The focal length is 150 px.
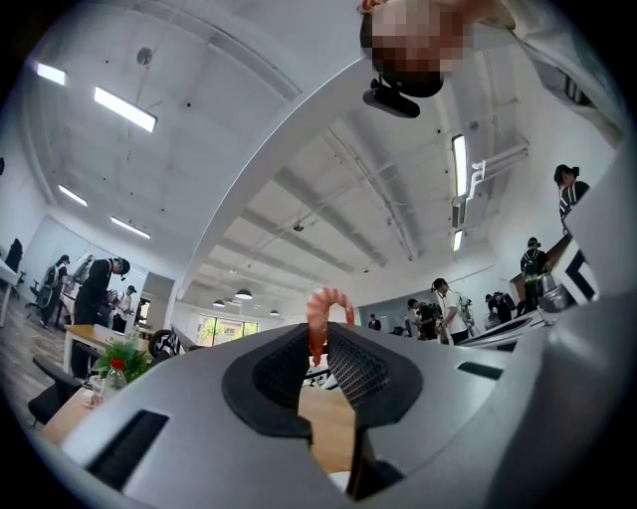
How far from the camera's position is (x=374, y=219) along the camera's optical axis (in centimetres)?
364.5

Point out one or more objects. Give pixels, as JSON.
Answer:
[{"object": "shrimp", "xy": [323, 310]}]

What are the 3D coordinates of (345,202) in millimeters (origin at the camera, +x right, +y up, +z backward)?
(651, 1084, -3151)

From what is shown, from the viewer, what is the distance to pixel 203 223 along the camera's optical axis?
11.266ft

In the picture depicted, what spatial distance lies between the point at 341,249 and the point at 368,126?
144.53 inches

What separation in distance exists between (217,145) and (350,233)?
360.7 centimetres

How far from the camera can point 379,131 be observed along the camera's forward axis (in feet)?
5.717

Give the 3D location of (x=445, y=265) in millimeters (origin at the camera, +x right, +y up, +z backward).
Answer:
(4577, -501, -4346)

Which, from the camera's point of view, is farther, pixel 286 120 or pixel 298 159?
pixel 298 159

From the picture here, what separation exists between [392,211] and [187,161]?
13.927 ft

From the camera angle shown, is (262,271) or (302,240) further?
(262,271)

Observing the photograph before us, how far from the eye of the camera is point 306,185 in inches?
109.47

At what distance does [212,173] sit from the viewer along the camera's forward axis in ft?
7.658

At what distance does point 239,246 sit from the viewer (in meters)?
4.395

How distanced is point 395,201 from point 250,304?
6.786 meters

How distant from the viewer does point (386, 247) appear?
4842 mm

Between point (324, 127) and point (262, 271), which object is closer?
point (324, 127)

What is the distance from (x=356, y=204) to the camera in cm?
319.8
